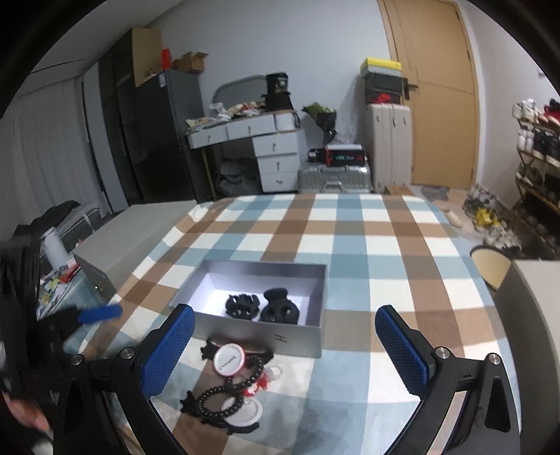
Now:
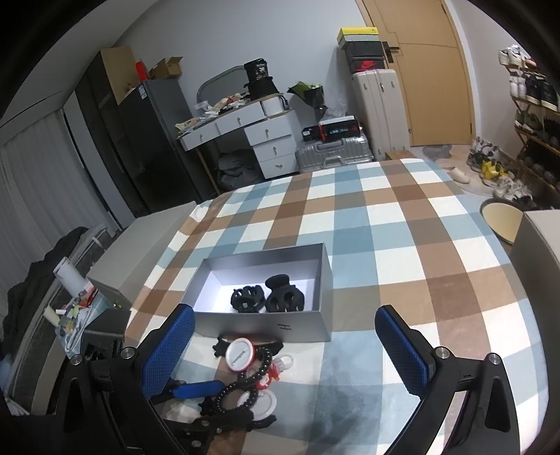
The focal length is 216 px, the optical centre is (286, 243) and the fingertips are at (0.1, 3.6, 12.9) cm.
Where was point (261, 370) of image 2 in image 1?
[252, 378]
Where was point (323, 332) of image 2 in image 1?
[317, 348]
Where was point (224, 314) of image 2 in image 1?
[217, 317]
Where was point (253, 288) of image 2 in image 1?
[249, 297]
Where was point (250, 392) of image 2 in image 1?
[235, 397]
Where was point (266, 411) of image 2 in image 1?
[251, 418]
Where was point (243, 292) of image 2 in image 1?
[239, 299]
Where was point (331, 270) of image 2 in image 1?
[327, 291]
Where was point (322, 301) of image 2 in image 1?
[322, 318]
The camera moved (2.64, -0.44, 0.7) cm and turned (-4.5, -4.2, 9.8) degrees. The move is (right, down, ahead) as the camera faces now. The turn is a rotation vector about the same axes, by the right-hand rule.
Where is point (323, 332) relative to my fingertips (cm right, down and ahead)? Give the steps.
Match in image 1: (317, 348)
Lens distortion: small
Corrected for the turn = (317, 348) rotated by (4.5, 4.2, -9.8) degrees = (348, 321)
Parallax in x = 348 - 323 = 25 px
Pixels from centre = 348 - 286 = 62 px
Depth = (focal length * move right - pixels from centre * move ahead) / parallax = (216 * 2.64 - 62 * 0.7) / 25 = (570.24 - 43.4) / 25 = 526.84 / 25 = 21.1 cm
Right of the camera ≈ 3.9 cm
Down from the camera ≈ 9.3 cm
Offset = (right, down, depth) - fingertips = (3.9, 9.3, 21.1) - (0.1, 3.6, 12.9) = (3.8, 5.7, 8.2) cm
Between the fingers? no
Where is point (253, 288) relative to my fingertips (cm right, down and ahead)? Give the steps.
Match in image 1: (249, 297)
Lens distortion: small
Corrected for the turn = (249, 297) rotated by (4.5, 4.2, -9.8) degrees = (274, 283)
Parallax in x = 274 - 253 = 21 px
Pixels from centre = 274 - 286 = -12 px
Depth = (focal length * move right - pixels from centre * move ahead) / parallax = (216 * 2.64 - (-12) * 0.7) / 21 = (570.24 - (-8.4)) / 21 = 578.64 / 21 = 27.6 cm
Right of the camera ≈ -4.3 cm
Down from the camera ≈ 5.9 cm
Offset = (right, down, depth) - fingertips = (-4.3, 5.9, 27.6) - (0.1, 3.6, 12.9) = (-4.4, 2.3, 14.7) cm
Between the fingers? no
